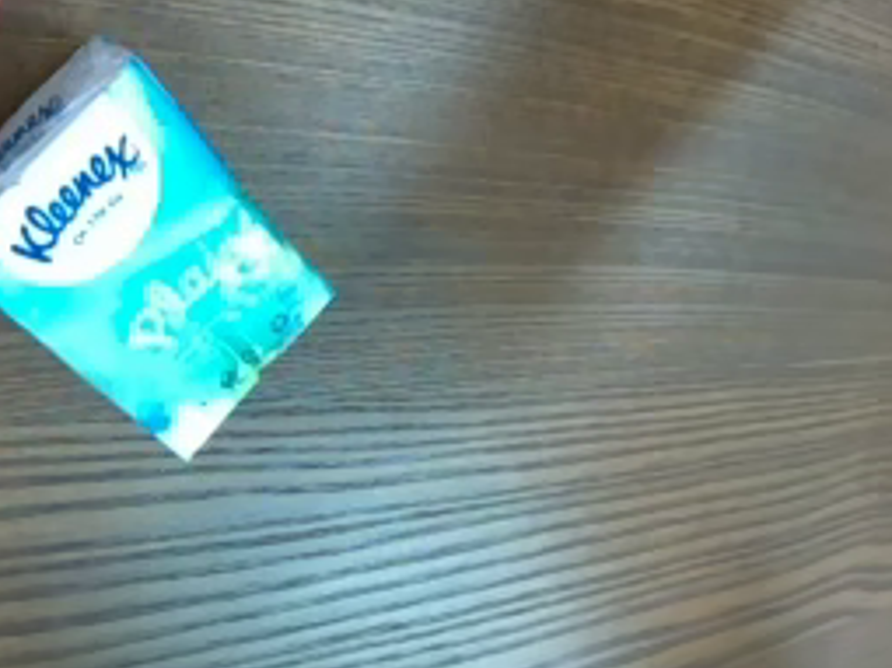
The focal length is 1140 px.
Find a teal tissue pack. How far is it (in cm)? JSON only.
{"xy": [99, 229], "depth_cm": 21.1}
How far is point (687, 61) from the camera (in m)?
0.347
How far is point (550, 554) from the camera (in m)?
0.392
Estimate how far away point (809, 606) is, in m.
0.539
